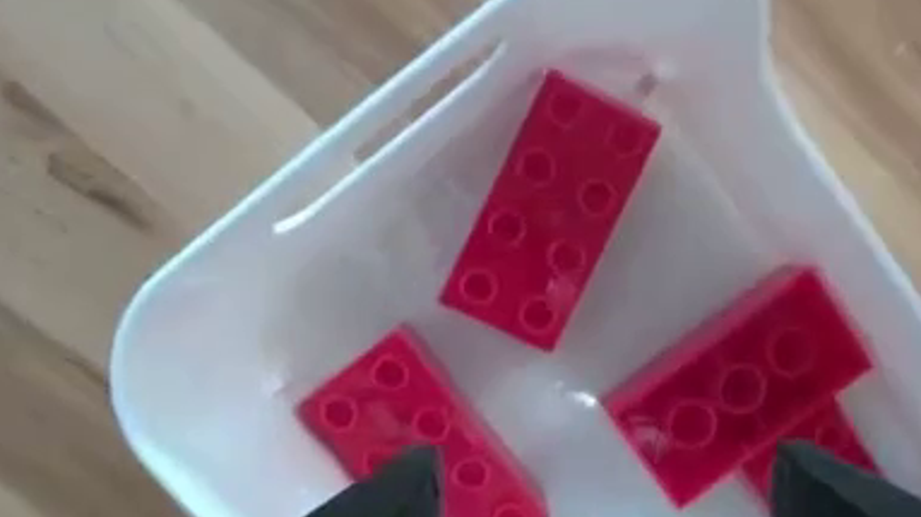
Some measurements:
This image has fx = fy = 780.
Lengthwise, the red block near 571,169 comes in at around 6 centimeters.
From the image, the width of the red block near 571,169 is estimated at 3 centimeters.
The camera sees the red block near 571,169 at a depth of 19 centimeters.
